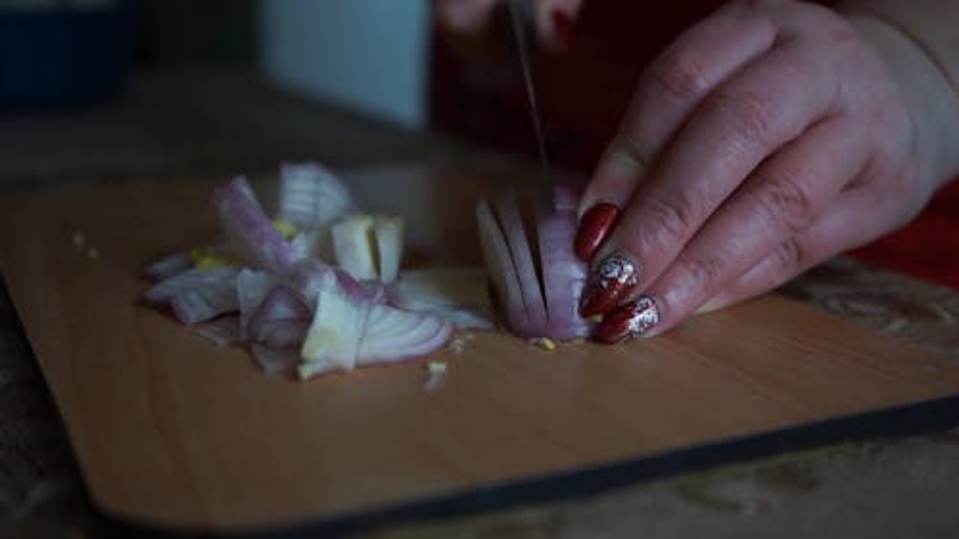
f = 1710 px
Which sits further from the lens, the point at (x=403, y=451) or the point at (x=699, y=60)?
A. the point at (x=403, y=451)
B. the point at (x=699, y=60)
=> B.
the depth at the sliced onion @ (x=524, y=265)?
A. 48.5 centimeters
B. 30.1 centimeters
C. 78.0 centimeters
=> A.
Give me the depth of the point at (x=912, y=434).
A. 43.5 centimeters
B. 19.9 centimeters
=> A.
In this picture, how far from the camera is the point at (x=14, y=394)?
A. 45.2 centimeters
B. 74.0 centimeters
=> A.
